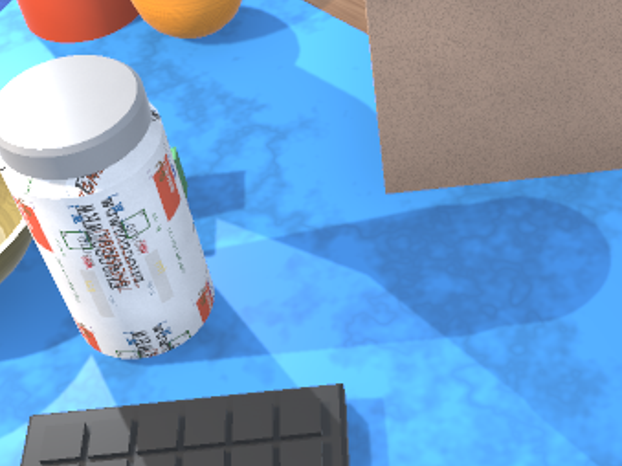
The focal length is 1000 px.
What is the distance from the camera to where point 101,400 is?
43.5 cm

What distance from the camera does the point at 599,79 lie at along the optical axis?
1.472 feet

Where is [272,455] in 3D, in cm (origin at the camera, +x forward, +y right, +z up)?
(38.5, -1.5, -8.6)

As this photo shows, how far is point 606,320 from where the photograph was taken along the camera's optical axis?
428mm

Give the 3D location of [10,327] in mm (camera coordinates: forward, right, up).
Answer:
(471, -138, -44)

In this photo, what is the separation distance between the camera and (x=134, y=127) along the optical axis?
0.37 metres

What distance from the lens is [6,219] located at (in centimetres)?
51.0

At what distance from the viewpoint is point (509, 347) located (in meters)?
0.42

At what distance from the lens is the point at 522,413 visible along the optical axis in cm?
40.2

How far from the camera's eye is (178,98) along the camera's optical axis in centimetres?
57.2

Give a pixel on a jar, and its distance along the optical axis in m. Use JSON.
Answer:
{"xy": [103, 202], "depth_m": 0.374}
